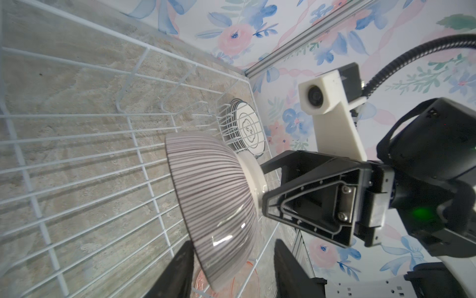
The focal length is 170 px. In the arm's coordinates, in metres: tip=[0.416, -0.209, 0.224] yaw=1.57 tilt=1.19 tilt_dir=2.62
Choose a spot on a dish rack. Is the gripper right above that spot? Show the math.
Dish rack: at (93, 230)
Spot straight below the gripper: (232, 249)
Offset right in the picture ≈ -0.017 m
Offset up in the picture ≈ 0.019 m
Picture right, in the arm's axes = (cos(yaw), sin(yaw)) = (cos(1.57), sin(1.57)) = (0.001, 1.000)
Picture up, in the arm's axes = (-sin(yaw), cos(yaw)) = (-1.000, 0.001)
Move = offset right * picture right + offset up * picture up = -0.017 * (0.001, 1.000) + 0.019 * (-1.000, 0.001) = (-0.019, -0.017) m
New position = tip + move = (0.416, -0.209) + (-0.019, -0.017) = (0.397, -0.226) m
Length of the move = sqrt((-0.019)^2 + (-0.017)^2) = 0.025 m
Lined up (within 0.02 m)? 0.025 >= 0.02, so no
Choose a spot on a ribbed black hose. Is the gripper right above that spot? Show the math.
Ribbed black hose: at (415, 54)
Spot straight below the gripper: (232, 249)
Offset right in the picture ≈ 0.095 m
Offset up in the picture ≈ 0.144 m
Picture right, in the arm's axes = (cos(yaw), sin(yaw)) = (cos(1.57), sin(1.57)) = (0.001, 1.000)
Picture up, in the arm's axes = (-sin(yaw), cos(yaw)) = (-1.000, 0.001)
Move = offset right * picture right + offset up * picture up = 0.095 * (0.001, 1.000) + 0.144 * (-1.000, 0.001) = (-0.144, 0.095) m
New position = tip + move = (0.416, -0.209) + (-0.144, 0.095) = (0.272, -0.114) m
Length of the move = sqrt((-0.144)^2 + 0.095^2) = 0.173 m
Lined up (within 0.02 m)? 0.173 >= 0.02, so no
